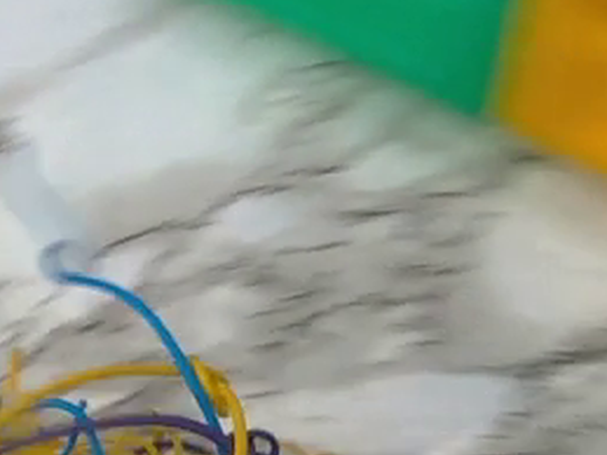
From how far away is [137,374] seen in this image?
242 millimetres

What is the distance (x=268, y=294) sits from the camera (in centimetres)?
23.7

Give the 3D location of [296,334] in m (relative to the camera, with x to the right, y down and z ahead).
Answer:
(-0.002, 0.027, 0.231)

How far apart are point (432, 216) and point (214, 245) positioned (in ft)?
0.192

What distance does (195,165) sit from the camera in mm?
257

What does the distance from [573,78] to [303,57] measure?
0.301 ft

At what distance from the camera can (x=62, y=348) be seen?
0.253 meters

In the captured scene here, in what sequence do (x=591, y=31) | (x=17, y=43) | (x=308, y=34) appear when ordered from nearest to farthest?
1. (x=591, y=31)
2. (x=308, y=34)
3. (x=17, y=43)

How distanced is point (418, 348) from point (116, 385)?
0.083 metres

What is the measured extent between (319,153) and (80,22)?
9.3 centimetres

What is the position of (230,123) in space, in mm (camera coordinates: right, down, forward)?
(-20, -28, 258)

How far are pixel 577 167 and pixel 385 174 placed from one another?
0.152 feet

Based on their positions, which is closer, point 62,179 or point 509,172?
point 509,172

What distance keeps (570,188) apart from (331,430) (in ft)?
0.263

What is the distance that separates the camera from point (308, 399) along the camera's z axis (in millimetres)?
224

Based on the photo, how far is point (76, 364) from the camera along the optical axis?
0.250 metres

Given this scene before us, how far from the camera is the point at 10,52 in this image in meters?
0.294

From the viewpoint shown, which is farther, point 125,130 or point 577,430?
point 125,130

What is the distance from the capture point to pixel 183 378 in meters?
0.236

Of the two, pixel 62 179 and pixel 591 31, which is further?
pixel 62 179

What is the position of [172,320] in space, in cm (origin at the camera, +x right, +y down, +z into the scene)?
(-3.5, 2.5, 24.4)

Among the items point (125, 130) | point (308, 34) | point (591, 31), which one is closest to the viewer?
point (591, 31)

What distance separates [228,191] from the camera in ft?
0.824
